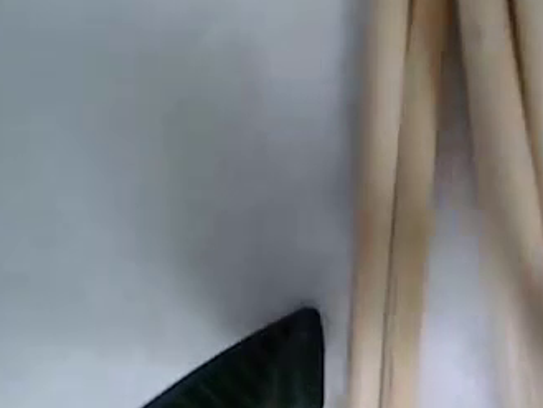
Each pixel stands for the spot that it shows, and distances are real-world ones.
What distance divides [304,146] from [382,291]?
0.032 meters

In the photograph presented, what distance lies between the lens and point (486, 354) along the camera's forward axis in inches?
5.85

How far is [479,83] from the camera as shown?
0.126 m

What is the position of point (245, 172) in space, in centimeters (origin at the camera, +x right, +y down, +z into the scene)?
(-0.5, -0.6, 14.7)

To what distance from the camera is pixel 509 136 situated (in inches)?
4.95

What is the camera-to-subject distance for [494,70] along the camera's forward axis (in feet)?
0.406

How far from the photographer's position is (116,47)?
0.465 feet

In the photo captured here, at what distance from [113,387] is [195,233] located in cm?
3.8

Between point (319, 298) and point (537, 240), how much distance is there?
1.84 inches

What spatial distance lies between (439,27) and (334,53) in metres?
0.021

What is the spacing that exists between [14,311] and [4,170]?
2.9 cm

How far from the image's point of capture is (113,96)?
0.144 metres

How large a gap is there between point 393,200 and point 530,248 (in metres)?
0.027

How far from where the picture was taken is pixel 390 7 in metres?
0.130

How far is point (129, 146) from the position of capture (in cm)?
14.7

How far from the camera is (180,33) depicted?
140 millimetres

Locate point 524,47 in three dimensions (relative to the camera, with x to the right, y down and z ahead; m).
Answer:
(0.043, -0.027, 0.123)

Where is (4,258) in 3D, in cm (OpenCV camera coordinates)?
(-5.2, 1.1, 15.4)
